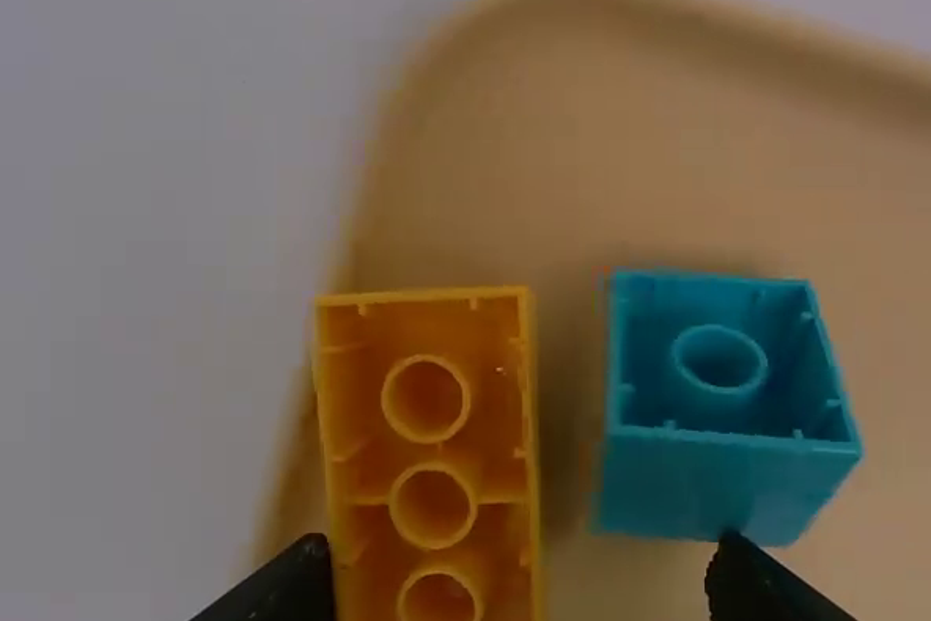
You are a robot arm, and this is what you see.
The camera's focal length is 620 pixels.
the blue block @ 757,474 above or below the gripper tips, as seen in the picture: Above.
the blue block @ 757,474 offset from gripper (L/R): Right: 3 centimeters.
